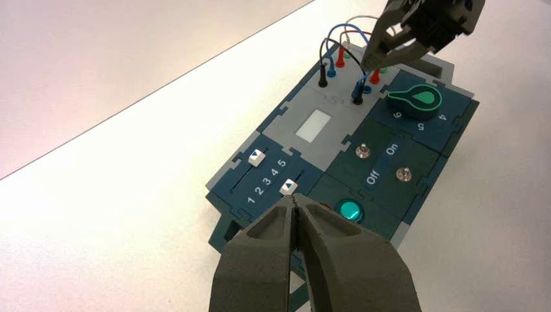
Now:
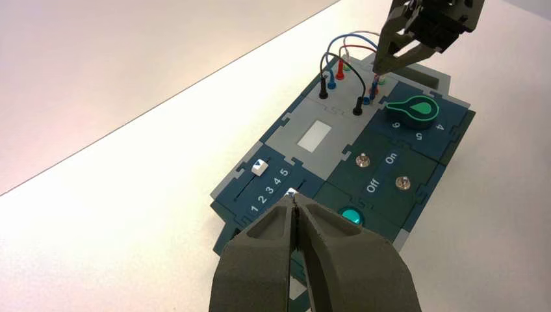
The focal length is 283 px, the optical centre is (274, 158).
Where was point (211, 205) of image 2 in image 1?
[206, 196]
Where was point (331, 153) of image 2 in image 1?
[330, 144]
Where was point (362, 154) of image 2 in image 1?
[363, 144]
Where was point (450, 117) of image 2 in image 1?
[453, 107]
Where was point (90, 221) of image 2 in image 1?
[83, 212]
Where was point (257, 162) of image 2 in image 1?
[254, 152]
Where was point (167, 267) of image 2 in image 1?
[162, 259]
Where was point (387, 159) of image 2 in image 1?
[388, 150]
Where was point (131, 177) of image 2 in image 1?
[124, 167]
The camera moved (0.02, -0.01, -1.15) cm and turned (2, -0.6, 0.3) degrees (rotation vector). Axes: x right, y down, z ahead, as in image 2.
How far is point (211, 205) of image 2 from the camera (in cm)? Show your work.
In image 1: (206, 196)
Lens distortion: small
With the camera's turn undone = (206, 196) rotated by (-2, 0.6, -0.3) degrees = (209, 206)
Shift in x = 209 - 211 = -2 px, too small to triangulate
Depth by eye ≈ 35.0 cm
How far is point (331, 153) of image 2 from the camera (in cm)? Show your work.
In image 1: (330, 144)
Lens distortion: small
With the camera's turn undone = (330, 144) rotated by (-2, 0.6, -0.3) degrees = (333, 154)
Shift in x = 333 - 331 = 2 px, too small to triangulate
Depth by eye ≈ 36.6 cm
